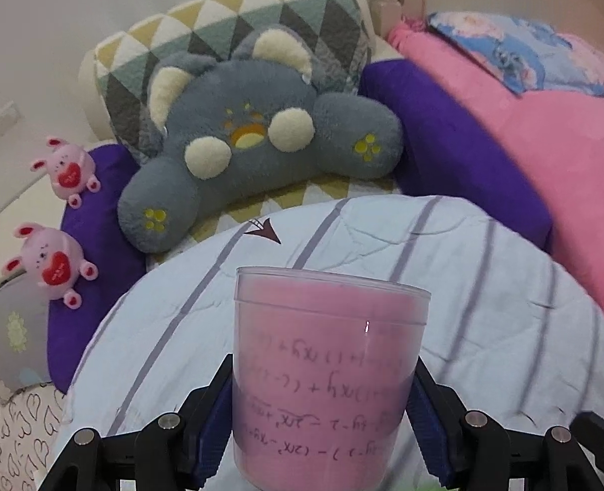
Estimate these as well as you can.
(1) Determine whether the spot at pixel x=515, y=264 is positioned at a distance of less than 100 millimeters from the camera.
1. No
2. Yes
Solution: 1
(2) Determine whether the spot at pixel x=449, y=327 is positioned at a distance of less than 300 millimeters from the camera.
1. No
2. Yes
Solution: 2
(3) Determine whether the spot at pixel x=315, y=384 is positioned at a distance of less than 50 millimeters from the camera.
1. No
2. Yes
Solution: 1
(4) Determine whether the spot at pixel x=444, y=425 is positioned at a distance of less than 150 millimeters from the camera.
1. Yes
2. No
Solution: 1
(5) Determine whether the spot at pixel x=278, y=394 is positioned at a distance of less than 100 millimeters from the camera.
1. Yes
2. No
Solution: 1
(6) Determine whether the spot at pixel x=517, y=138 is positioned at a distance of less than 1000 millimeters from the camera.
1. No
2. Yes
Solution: 2
